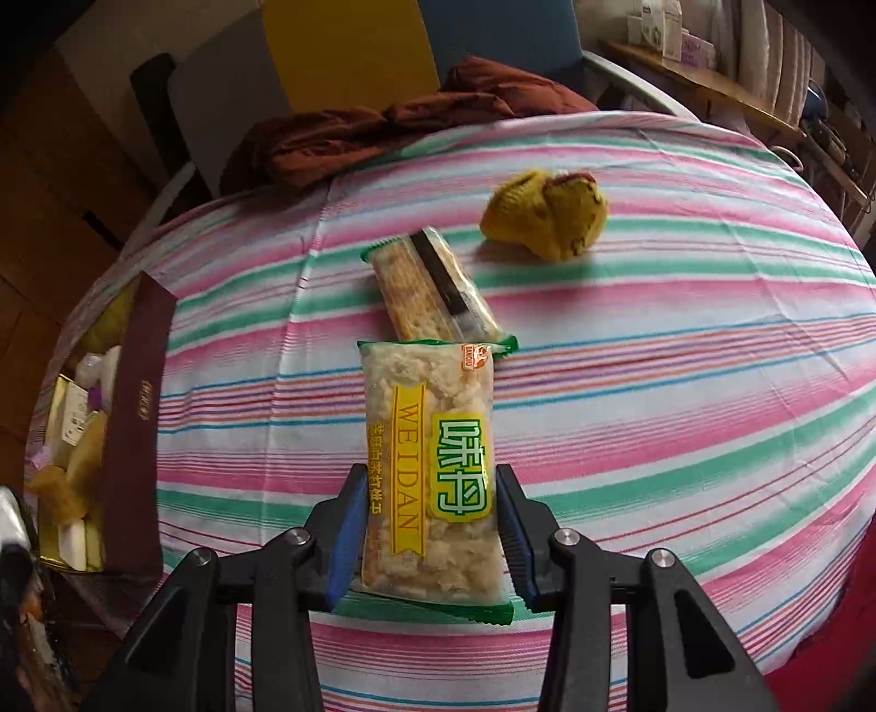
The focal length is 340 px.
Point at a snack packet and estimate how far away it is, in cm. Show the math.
Position in the image: (433, 300)
Edge pixels: (396, 331), (470, 278)
Size in the image = sqrt((470 - 396)^2 + (331 - 278)^2) = 91 px
Actual size ≈ 5.3 cm
Distance = focal length * actual size / size in the image = 340 * 5.3 / 91 = 19.8 cm
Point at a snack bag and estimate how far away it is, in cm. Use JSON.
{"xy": [433, 545], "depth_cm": 10.3}
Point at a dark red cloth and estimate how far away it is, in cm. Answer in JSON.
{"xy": [296, 151], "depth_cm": 26.5}
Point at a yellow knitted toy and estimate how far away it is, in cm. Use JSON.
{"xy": [558, 216], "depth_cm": 17.5}
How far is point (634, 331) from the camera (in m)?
0.173
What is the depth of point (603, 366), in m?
0.169
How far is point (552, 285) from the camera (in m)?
0.197
